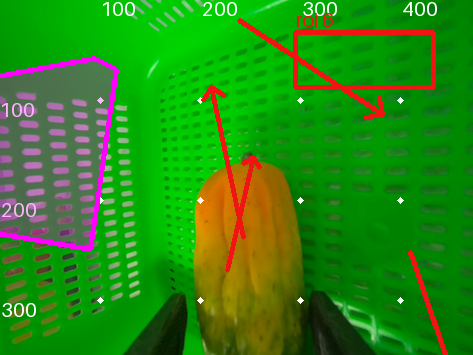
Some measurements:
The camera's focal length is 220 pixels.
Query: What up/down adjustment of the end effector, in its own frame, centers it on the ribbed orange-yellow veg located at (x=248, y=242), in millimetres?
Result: 29 mm up
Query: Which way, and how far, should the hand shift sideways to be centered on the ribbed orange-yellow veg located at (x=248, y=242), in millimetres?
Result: 2 mm to the right
